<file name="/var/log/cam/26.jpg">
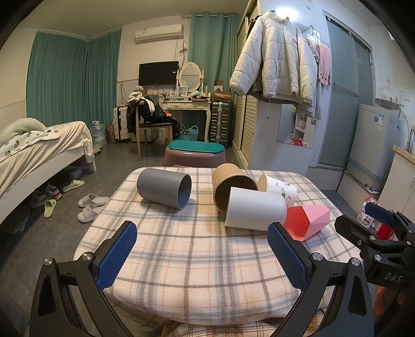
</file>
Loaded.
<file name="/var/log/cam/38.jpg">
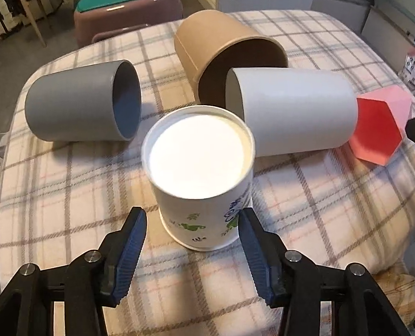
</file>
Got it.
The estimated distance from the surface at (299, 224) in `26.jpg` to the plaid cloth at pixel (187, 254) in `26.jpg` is 19.5 cm.
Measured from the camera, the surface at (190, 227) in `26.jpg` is 28.0 cm away.
